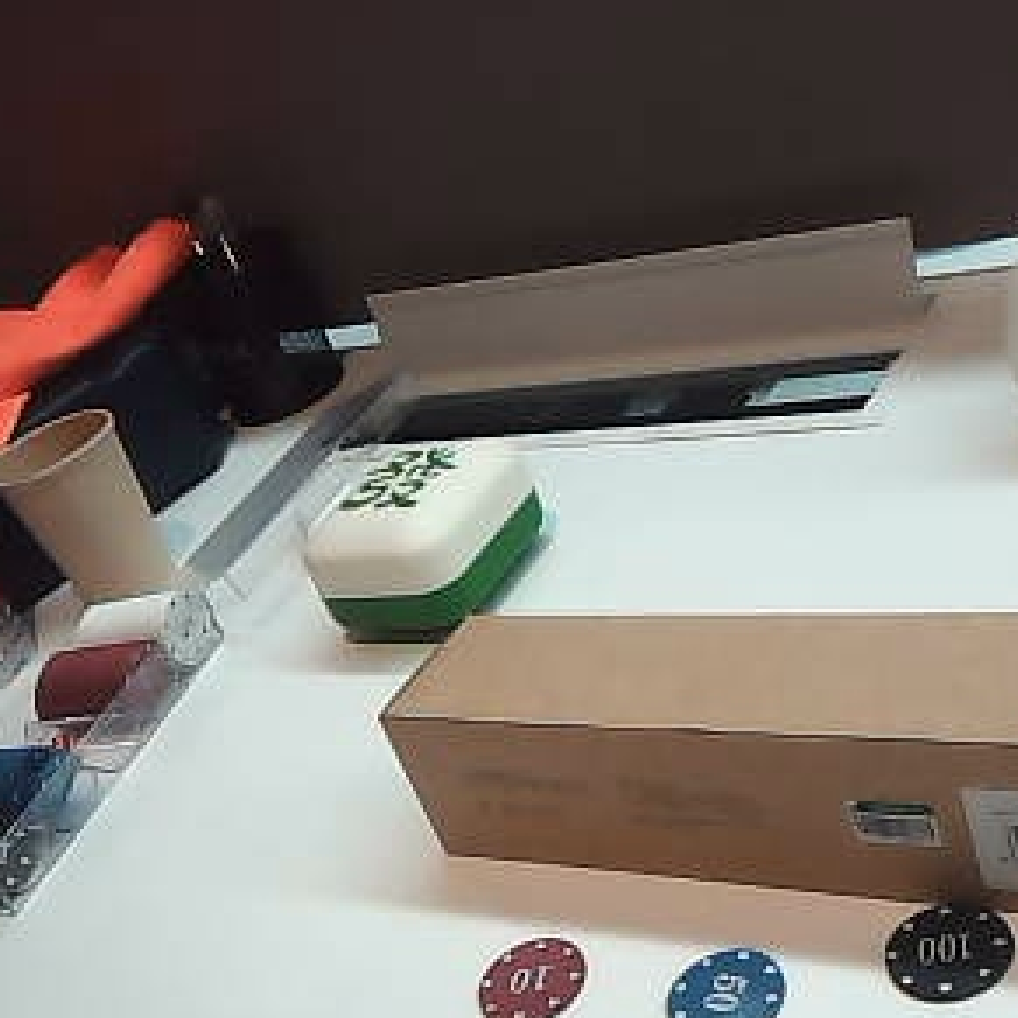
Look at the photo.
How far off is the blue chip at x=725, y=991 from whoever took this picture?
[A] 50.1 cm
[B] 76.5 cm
A
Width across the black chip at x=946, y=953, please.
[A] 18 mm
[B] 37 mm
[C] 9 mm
B
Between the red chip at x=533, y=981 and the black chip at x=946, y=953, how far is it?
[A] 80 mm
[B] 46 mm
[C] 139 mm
C
